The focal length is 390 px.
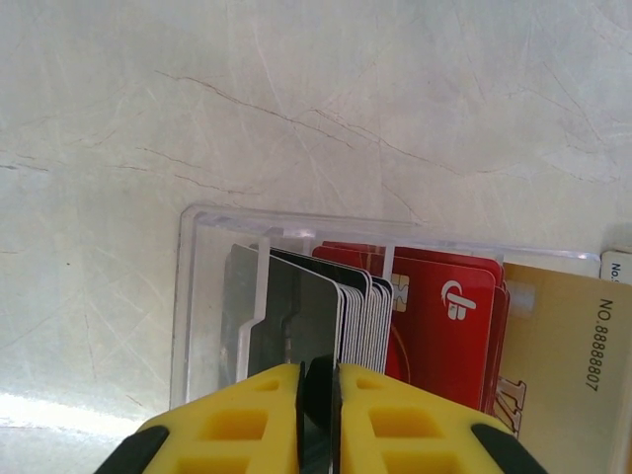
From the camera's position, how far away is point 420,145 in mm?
163

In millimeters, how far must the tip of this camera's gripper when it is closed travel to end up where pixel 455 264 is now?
65

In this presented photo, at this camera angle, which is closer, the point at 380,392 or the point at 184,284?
the point at 380,392

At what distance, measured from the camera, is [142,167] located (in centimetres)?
12.6

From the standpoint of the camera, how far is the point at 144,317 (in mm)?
132

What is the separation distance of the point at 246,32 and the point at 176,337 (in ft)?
0.357

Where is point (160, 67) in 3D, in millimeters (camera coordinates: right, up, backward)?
(-49, 55, -124)

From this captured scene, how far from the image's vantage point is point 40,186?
117 mm

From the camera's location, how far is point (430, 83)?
161 mm

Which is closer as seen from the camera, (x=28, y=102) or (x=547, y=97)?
(x=28, y=102)

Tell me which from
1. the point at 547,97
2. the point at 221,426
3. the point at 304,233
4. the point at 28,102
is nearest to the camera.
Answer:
the point at 221,426

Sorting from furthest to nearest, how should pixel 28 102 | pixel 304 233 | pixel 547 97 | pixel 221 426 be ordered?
pixel 547 97 > pixel 304 233 > pixel 28 102 > pixel 221 426

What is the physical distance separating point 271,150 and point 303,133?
1.4cm

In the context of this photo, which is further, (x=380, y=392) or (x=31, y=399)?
(x=31, y=399)

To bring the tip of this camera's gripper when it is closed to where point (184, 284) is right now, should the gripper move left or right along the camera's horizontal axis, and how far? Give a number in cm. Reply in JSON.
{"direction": "left", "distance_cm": 4.6}

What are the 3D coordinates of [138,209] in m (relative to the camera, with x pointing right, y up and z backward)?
(-0.057, 0.009, -0.127)

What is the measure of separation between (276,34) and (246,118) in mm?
32

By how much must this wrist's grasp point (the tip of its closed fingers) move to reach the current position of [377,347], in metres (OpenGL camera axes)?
(0.015, 0.008, -0.005)

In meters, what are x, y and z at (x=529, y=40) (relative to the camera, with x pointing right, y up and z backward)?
(0.101, 0.091, -0.177)

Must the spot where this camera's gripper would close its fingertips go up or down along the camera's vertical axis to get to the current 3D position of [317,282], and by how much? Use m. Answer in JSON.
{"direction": "up", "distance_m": 0.024}

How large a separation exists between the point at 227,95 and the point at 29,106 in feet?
0.193

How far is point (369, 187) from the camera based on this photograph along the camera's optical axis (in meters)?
0.156

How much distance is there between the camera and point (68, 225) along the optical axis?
0.121 meters

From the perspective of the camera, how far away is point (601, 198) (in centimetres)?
20.8

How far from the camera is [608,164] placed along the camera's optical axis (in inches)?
8.14

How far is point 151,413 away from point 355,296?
0.094m

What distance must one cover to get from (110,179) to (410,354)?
4.47 inches
